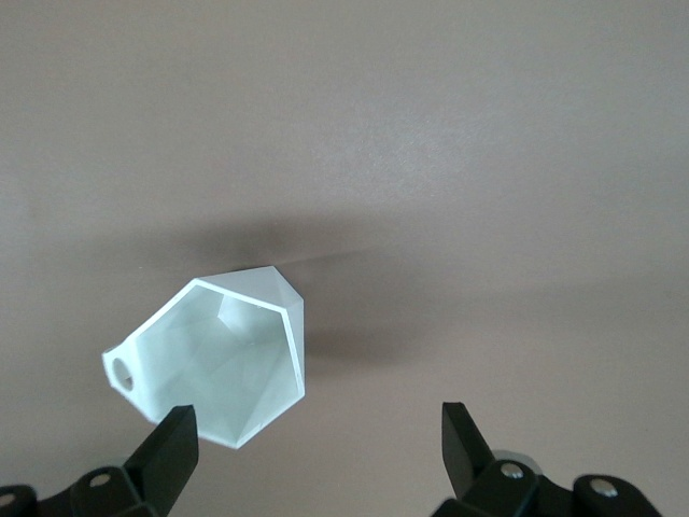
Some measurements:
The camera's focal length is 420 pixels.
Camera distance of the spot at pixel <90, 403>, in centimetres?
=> 31.2 cm
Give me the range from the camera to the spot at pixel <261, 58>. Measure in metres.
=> 0.271 m
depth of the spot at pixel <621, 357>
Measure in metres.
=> 0.305 m
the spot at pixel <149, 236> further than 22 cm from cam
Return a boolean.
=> true
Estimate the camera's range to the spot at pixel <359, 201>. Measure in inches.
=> 11.3 in
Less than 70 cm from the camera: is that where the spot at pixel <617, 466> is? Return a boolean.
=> true
